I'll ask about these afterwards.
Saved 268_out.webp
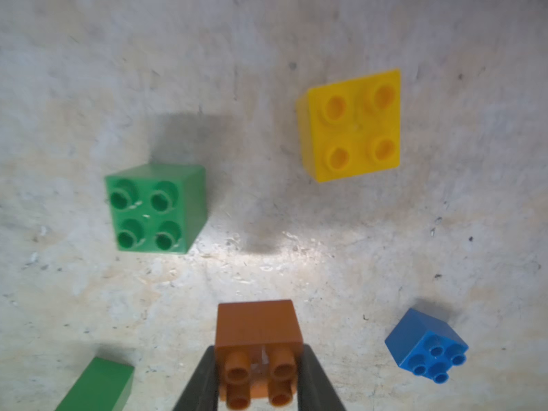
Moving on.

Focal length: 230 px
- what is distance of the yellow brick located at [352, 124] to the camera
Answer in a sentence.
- From the viewpoint of this photo, the yellow brick located at [352, 124] is 8.6 cm away.
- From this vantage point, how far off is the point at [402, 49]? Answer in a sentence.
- The distance from the camera to the point at [402, 49] comes out to 11.6 cm.
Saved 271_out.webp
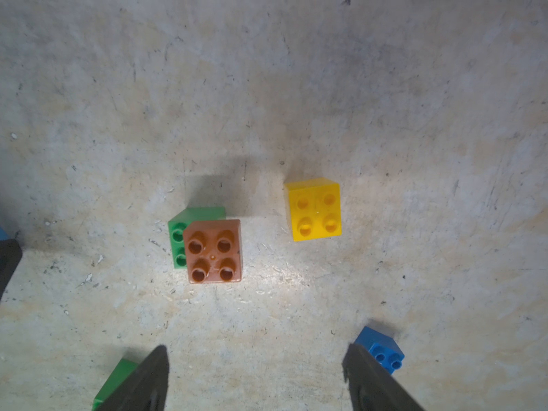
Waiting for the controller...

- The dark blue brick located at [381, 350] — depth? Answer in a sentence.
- As far as I can tell, the dark blue brick located at [381, 350] is 19.6 cm from the camera.
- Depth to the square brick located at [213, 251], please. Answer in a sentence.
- The z-distance from the camera to the square brick located at [213, 251] is 13.0 cm.
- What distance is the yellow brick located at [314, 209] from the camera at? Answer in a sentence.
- Looking through the camera, the yellow brick located at [314, 209] is about 14.7 cm away.
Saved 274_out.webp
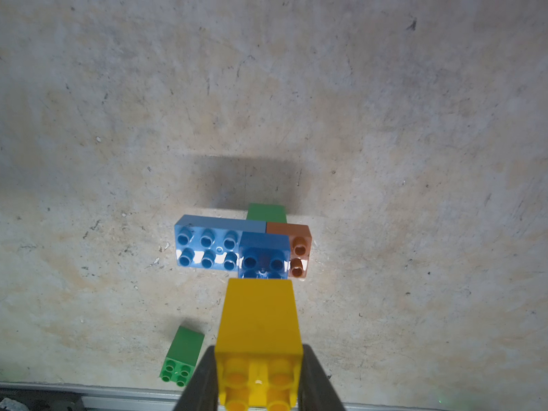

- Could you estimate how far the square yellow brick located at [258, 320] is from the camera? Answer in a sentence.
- The distance from the camera to the square yellow brick located at [258, 320] is 9.2 cm.
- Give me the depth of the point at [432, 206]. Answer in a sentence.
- The range from the camera to the point at [432, 206] is 21.5 cm.
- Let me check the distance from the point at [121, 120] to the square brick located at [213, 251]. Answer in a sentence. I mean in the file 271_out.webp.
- Between the point at [121, 120] and the square brick located at [213, 251], the distance is 12.0 cm.
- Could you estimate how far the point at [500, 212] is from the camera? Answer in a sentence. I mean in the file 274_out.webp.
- Measured from the camera, the point at [500, 212] is 21.7 cm away.
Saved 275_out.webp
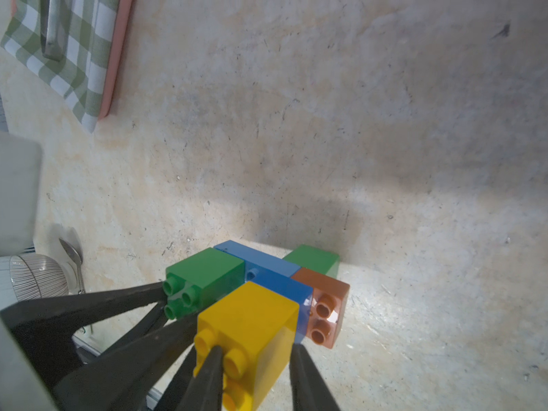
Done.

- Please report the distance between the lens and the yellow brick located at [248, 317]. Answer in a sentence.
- The range from the camera to the yellow brick located at [248, 317] is 9.2 cm.
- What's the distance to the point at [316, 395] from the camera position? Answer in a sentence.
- The point at [316, 395] appears at a camera distance of 6.5 cm.
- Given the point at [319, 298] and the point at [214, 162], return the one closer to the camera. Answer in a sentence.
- In this photo, of the point at [319, 298] and the point at [214, 162], the one closer to the camera is the point at [319, 298].
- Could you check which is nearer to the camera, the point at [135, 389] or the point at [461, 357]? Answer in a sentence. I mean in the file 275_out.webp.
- Between the point at [135, 389] and the point at [461, 357], the lens is nearest to the point at [135, 389].
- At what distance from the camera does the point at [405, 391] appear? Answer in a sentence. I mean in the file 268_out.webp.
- From the lens, the point at [405, 391] is about 18.3 cm away.
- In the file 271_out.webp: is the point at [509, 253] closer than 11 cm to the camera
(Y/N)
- N
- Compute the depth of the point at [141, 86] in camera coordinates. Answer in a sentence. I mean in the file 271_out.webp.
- Seen from the camera, the point at [141, 86] lies at a depth of 16.3 cm.
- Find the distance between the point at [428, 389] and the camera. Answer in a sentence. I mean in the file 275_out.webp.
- As far as I can tell, the point at [428, 389] is 16.8 cm from the camera.
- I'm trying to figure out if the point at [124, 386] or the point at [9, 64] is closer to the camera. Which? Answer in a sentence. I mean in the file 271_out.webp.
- Of the two, the point at [124, 386] and the point at [9, 64], the one nearest the camera is the point at [124, 386].
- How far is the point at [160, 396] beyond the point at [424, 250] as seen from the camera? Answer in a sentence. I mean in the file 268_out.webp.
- From the camera, the point at [160, 396] is more distant than the point at [424, 250] by 3.0 cm.
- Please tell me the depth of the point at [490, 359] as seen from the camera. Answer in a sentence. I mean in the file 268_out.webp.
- The distance from the camera to the point at [490, 359] is 17.5 cm.
